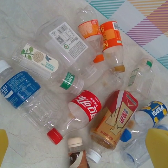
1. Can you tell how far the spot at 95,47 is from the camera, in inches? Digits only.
14.9
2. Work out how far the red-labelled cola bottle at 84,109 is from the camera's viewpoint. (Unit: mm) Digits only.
286
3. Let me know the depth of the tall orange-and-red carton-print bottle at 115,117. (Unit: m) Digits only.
0.316
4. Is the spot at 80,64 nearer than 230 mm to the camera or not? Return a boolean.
false
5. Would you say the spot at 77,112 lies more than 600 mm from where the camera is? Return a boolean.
false
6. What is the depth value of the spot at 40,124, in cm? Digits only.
24.4
